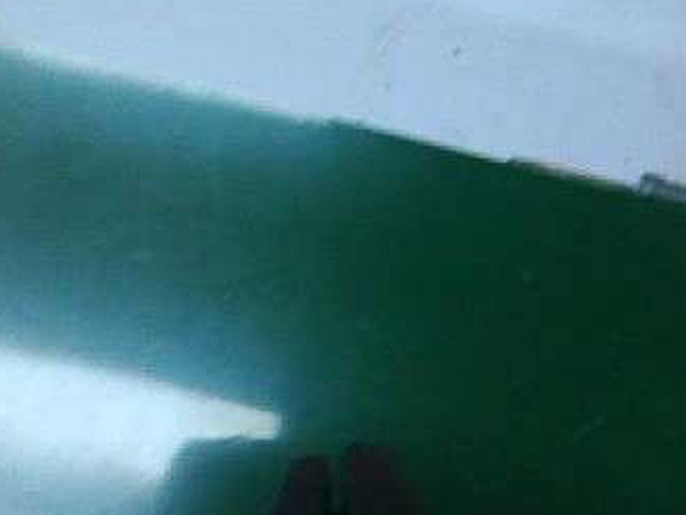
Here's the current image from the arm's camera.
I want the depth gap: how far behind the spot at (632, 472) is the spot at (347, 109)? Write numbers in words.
nine centimetres
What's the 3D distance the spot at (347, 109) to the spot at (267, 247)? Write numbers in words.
ten centimetres
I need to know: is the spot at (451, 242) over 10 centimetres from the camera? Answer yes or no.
yes
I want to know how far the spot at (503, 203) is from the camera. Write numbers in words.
twenty-six centimetres
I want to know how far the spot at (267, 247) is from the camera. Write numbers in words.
twenty-five centimetres
